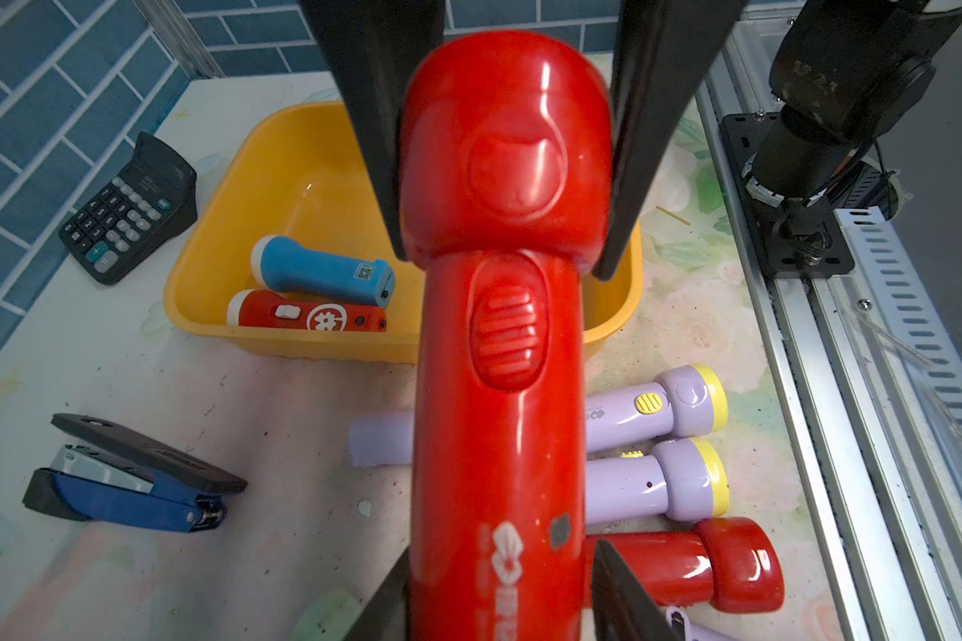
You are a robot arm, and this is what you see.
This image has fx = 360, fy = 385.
The storage box at (214, 217) left of the gripper? Reply YES or NO. Answer: YES
Measure the gap from the fingertips to the red flashlight at (501, 386). In cm, please. Answer: 5.3
If the end effector travels 10 cm straight along where it's pointed, does it stop short of the storage box at (214, 217)? Reply YES or NO. Answer: YES
Give the vertical distance between the gripper's pointing direction and the storage box at (214, 217) in the hand-mounted camera view. In cm, please. Answer: 3.7 up
